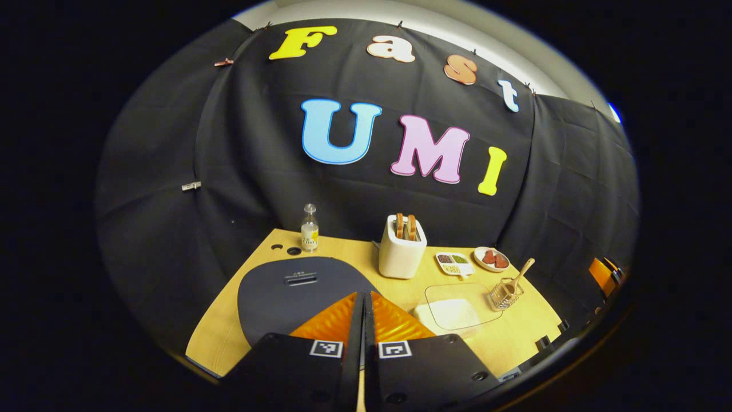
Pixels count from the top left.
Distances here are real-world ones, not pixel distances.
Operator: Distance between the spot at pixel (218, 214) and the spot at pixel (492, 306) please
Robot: roughly 1205 millimeters
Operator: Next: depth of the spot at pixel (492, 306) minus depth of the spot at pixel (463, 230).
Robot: roughly -503 millimeters
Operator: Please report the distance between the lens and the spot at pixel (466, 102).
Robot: roughly 632 millimeters
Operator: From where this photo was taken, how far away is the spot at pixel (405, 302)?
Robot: roughly 460 millimeters
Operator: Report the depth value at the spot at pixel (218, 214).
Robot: roughly 675 millimeters
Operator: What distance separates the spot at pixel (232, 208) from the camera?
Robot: roughly 699 millimeters
